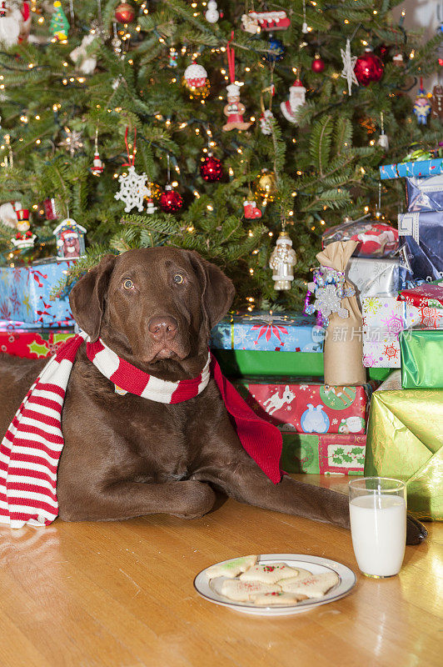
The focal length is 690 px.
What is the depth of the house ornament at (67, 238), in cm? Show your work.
Edges: (69, 218), (69, 259)
True size ≈ 21.0 cm
Apparent size = 259 − 218 = 41 px
Depth = focal length × true size / apparent size = 690 × 21.0 / 41 = 353.4 cm
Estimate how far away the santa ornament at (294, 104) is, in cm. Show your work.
Edges: (301, 82), (286, 119)
True size ≈ 22.2 cm
Apparent size = √((301 − 286)² + (119 − 82)²) = 40 px
Depth = focal length × true size / apparent size = 690 × 22.2 / 40 = 382.9 cm
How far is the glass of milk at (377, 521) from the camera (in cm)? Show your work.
Edges: (377, 477), (377, 578)
True size ≈ 26.4 cm
Apparent size = 578 − 477 = 101 px
Depth = focal length × true size / apparent size = 690 × 26.4 / 101 = 180.4 cm
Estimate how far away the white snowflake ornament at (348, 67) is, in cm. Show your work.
Edges: (347, 39), (350, 95)
True size ≈ 31.6 cm
Apparent size = √((350 − 347)² + (95 − 39)²) = 56 px
Depth = focal length × true size / apparent size = 690 × 31.6 / 56 = 389.4 cm
